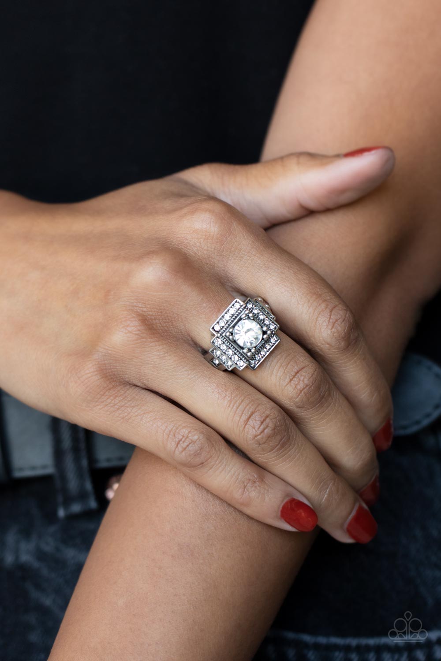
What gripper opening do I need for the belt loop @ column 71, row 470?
1.2 cm.
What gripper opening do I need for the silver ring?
2.4 cm.
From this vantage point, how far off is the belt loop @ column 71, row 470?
28.6 cm.
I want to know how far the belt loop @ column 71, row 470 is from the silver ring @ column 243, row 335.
9.7 cm.
